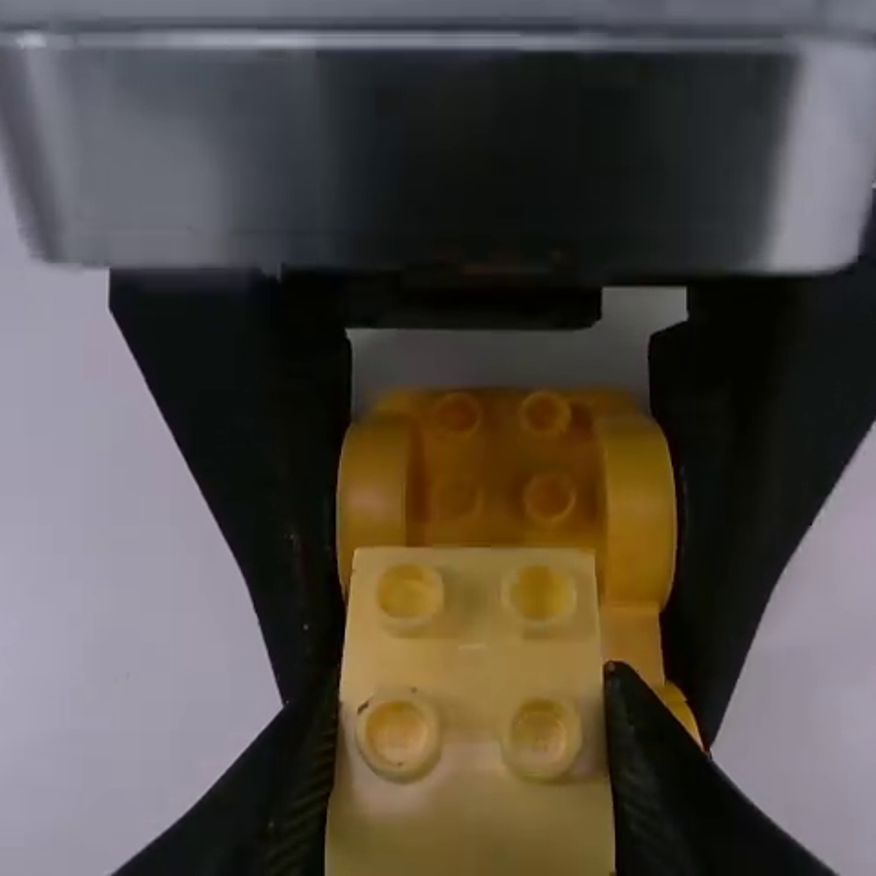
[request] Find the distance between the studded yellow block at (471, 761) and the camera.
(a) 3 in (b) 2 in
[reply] (a)
